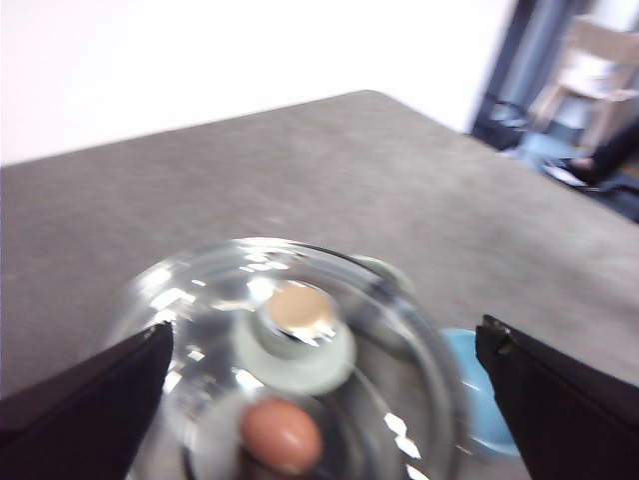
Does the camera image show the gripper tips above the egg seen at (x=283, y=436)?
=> yes
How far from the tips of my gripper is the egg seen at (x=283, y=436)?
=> approximately 21.2 cm
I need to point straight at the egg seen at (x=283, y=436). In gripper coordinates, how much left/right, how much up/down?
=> left by 3.0 cm, down by 16.4 cm
